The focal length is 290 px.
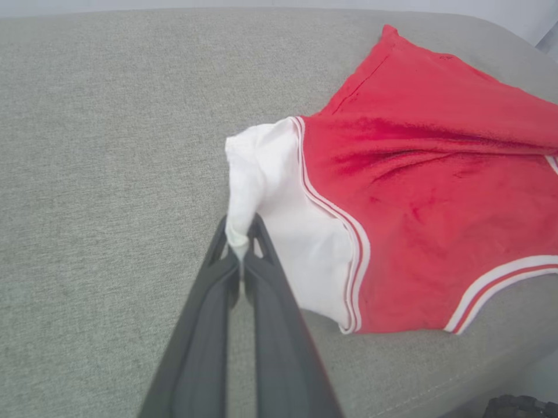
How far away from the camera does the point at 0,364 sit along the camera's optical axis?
13.5 cm

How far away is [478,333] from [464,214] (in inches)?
3.66

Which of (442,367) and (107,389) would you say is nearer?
(107,389)

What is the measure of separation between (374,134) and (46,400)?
0.971 feet

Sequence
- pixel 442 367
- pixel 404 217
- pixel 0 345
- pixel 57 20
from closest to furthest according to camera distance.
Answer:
pixel 0 345 → pixel 442 367 → pixel 404 217 → pixel 57 20

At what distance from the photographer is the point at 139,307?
0.535ft

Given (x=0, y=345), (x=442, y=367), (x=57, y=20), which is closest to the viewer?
(x=0, y=345)

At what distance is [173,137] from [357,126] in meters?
0.160

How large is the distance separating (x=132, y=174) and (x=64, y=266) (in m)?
0.076

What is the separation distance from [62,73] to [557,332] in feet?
1.564

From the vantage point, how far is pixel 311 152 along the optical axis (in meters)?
0.226

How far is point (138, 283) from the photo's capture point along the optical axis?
16.8 centimetres

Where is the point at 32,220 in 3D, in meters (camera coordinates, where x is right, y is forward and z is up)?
(-0.162, 0.169, -0.008)

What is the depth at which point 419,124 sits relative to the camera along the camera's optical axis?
264 mm

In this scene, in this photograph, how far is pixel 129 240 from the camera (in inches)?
6.98

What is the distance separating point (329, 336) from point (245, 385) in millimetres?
59

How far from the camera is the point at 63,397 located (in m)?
0.138

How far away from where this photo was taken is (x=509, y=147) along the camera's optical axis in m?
0.294

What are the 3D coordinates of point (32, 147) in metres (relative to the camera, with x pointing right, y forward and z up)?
(-0.188, 0.194, 0.047)

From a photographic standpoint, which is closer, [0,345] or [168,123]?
[0,345]

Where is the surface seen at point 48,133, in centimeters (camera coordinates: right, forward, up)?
(-18.2, 20.2, 5.9)

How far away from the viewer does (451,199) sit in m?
0.250
